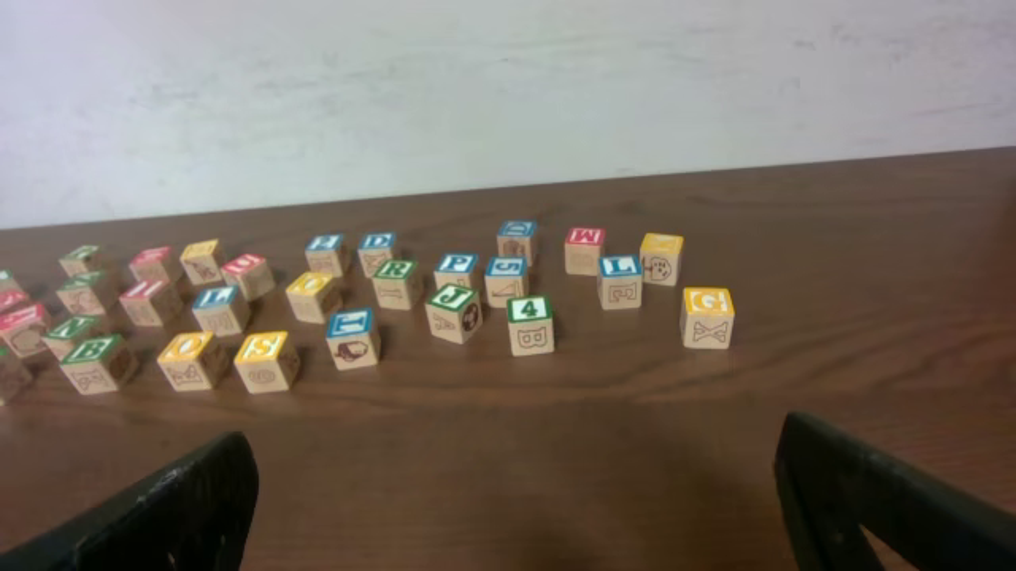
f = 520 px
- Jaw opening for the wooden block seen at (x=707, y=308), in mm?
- roughly 33 millimeters
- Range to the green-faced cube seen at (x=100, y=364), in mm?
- Close to 363 millimeters.
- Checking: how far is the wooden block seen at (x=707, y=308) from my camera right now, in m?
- Estimated at 0.341 meters.
